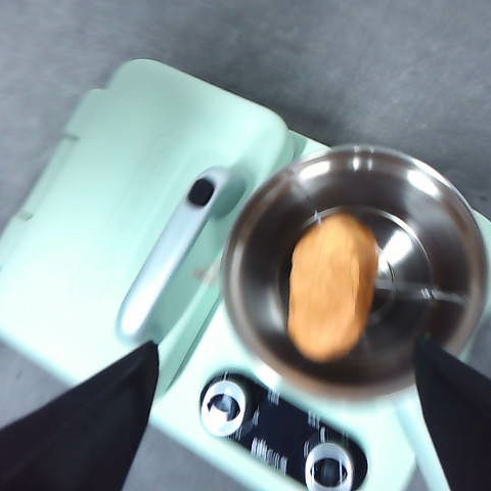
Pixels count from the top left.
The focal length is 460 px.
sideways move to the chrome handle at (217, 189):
46 mm left
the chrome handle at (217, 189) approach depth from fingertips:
194 mm
